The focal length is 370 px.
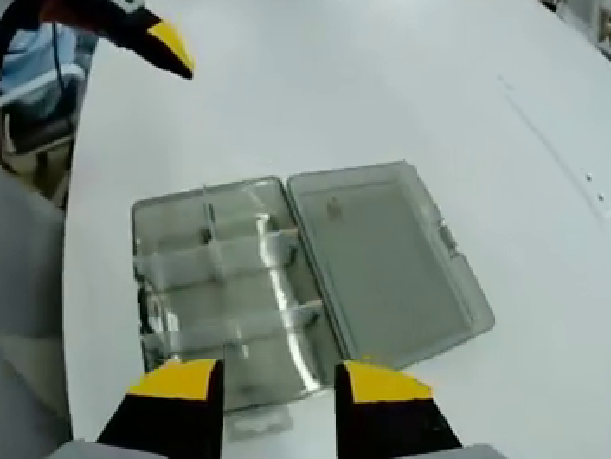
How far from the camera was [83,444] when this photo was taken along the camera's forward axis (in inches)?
2.24

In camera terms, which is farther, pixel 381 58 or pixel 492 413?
pixel 381 58

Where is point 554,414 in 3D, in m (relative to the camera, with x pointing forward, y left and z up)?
(0.227, -0.211, -0.159)

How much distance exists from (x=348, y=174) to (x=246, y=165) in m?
0.10

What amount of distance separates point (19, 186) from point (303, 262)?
9.90 inches

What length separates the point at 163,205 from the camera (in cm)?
25.6

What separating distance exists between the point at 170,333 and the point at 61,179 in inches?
50.38

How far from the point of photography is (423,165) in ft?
1.18

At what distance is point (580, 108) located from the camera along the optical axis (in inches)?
18.82

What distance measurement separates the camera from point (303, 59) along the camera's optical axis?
0.45m

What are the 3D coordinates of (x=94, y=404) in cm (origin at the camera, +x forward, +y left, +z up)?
(20.9, 14.7, -12.9)

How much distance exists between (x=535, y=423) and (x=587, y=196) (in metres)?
0.29

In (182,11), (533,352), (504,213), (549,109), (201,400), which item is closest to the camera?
(201,400)

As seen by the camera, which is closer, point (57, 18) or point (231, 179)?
point (57, 18)

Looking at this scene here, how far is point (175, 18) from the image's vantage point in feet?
1.66

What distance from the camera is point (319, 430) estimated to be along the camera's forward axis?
0.727 feet

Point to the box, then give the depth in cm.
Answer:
(296, 271), 26.5 cm

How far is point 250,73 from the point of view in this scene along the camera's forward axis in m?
0.42
